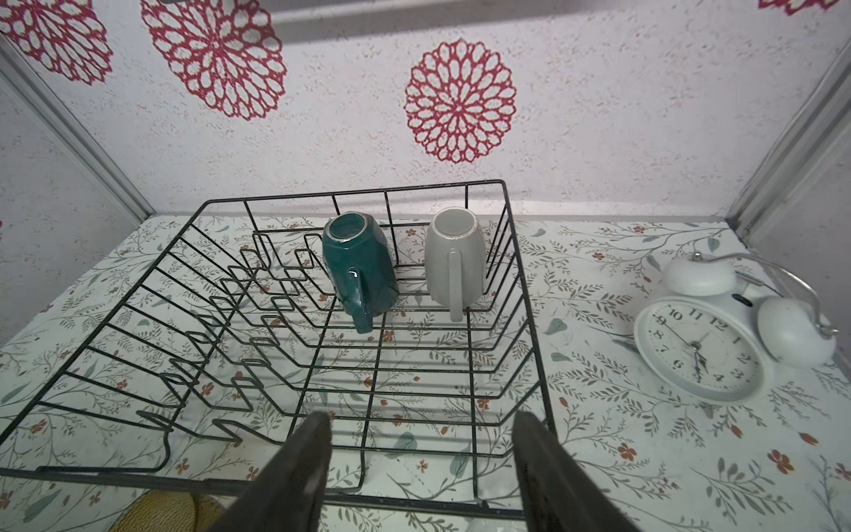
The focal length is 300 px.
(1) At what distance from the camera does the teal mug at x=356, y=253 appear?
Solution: 0.334m.
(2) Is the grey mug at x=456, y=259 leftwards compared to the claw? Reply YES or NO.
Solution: NO.
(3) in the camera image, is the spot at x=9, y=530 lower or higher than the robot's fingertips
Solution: Lower.
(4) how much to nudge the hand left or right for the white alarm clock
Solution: 0.264m right.
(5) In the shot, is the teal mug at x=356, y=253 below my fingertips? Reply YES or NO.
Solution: NO.
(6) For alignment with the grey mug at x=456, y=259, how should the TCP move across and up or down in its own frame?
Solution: 0.036m right, 0.057m down.
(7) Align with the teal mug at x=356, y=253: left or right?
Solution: Left.
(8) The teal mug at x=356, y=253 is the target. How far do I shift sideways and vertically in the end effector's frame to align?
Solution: 0.076m left, 0.055m down.
